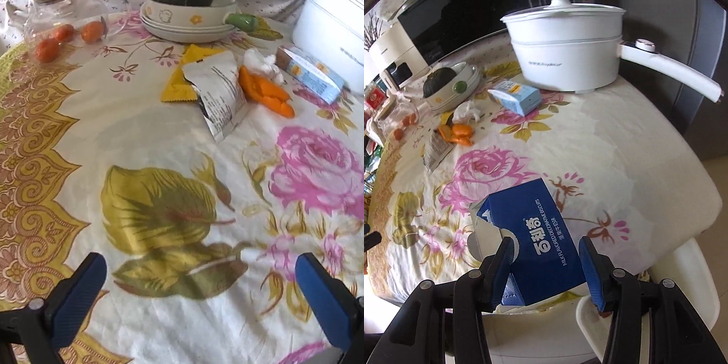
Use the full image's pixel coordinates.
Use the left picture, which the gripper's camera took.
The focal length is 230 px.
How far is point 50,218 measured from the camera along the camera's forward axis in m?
0.179

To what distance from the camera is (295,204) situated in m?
0.208

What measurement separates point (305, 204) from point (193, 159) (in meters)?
0.126

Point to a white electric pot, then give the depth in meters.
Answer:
[349, 45], 0.239 meters

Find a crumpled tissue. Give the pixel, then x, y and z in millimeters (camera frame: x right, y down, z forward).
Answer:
(259, 61), at (99, -161, 255)

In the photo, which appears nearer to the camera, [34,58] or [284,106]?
[284,106]

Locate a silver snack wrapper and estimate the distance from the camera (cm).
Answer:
(220, 93), 22.4 cm

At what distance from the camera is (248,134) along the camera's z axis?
242 mm

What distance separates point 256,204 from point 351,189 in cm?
13.7

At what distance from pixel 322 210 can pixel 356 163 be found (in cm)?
11.1

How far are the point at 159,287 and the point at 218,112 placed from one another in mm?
176

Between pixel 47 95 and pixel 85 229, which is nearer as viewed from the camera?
pixel 85 229

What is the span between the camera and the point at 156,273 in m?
0.169

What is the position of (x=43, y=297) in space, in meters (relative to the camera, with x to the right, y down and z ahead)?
(-0.121, 0.095, 0.148)

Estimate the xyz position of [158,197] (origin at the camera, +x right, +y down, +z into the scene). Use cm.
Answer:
(-2.1, 1.4, 19.8)

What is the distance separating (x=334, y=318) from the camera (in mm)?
59

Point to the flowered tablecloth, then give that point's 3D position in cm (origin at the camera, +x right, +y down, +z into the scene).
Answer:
[172,166], at (-0.9, -1.5, 21.4)

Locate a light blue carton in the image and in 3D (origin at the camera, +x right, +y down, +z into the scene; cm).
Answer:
[314, 76], at (19.8, -16.6, 27.5)

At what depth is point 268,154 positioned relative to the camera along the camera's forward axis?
23.2 centimetres

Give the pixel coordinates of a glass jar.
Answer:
[62,8]

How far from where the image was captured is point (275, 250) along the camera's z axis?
0.185 meters

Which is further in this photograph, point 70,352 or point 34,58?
point 34,58

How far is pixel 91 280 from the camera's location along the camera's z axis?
0.299 feet
